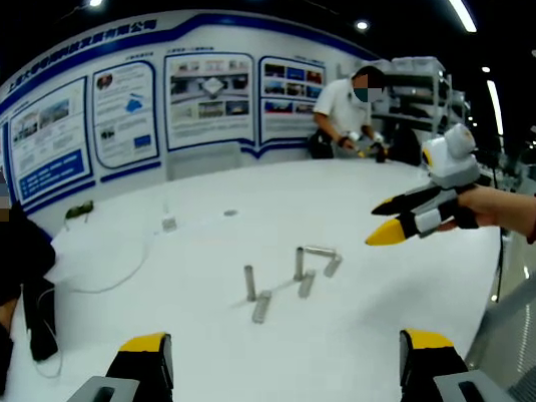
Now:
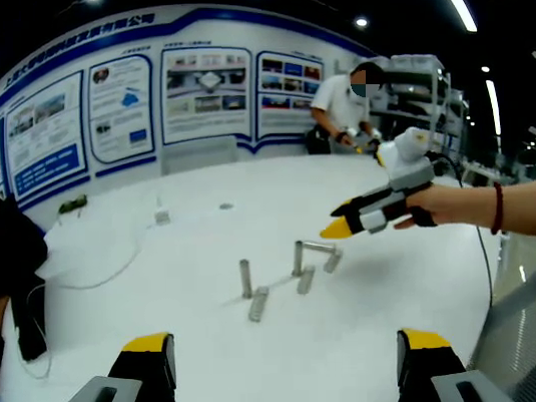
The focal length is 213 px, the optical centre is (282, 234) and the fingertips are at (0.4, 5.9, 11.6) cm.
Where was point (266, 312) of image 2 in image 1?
[269, 314]
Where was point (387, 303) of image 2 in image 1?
[386, 305]
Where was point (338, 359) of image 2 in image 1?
[337, 359]
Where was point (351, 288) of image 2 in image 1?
[351, 291]
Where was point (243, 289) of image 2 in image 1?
[248, 292]
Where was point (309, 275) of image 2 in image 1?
[309, 279]
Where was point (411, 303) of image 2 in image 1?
[409, 305]
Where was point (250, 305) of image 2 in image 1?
[254, 308]
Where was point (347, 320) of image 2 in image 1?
[347, 322]
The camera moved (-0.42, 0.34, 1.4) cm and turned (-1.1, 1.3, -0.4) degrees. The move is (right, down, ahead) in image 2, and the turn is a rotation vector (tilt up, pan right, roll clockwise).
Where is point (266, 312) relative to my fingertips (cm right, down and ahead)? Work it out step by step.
Match in image 1: (269, 314)
Lens distortion: small
Corrected for the turn = (269, 314) rotated by (1.1, -1.3, 0.4) degrees = (264, 309)
Shift in y = 309 - 312 = -3 px, too small to triangulate
Estimated depth ≈ 26.0 cm
Right of the camera ≈ -2.0 cm
Down from the camera ≈ 10.0 cm
Offset = (right, down, depth) - fingertips = (-2.0, 10.0, 26.0) - (0.4, 5.9, 11.6) = (-2.4, 4.1, 14.4) cm
Between the fingers? no
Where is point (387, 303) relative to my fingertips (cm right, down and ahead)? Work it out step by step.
Match in image 1: (386, 305)
Lens distortion: too large to triangulate
Estimated depth ≈ 26.6 cm
Right of the camera ≈ 15.0 cm
Down from the camera ≈ 9.8 cm
Offset = (right, down, depth) - fingertips = (15.0, 9.8, 26.6) - (0.4, 5.9, 11.6) = (14.6, 3.9, 15.0) cm
Between the fingers? no
